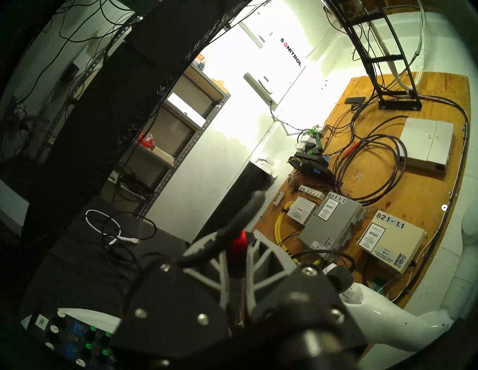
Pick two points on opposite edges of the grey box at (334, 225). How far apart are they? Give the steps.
Actual size ≈ 24.9 cm
Edges: (314, 212), (351, 236)
Size in pixels = √((351 - 314)² + (236 - 212)²) = 44 px
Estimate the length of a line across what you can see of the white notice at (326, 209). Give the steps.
Actual size ≈ 13.6 cm
Edges: (321, 218), (334, 200)
Size in pixels = √((334 - 321)² + (218 - 200)²) = 22 px
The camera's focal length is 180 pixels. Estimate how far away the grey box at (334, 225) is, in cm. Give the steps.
Distance = focal length · actual size / size in pixels = 180 · 24.9 / 44 = 101.9 cm
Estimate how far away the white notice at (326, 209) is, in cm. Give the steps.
Distance = focal length · actual size / size in pixels = 180 · 13.6 / 22 = 111.3 cm
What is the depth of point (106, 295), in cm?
25.1
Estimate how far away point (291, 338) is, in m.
0.046
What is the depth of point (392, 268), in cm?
68.7
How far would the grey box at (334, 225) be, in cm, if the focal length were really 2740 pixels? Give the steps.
Distance = focal length · actual size / size in pixels = 2740 · 24.9 / 44 = 1550.6 cm
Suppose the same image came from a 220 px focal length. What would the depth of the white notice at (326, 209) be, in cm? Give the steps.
Distance = focal length · actual size / size in pixels = 220 · 13.6 / 22 = 136.0 cm
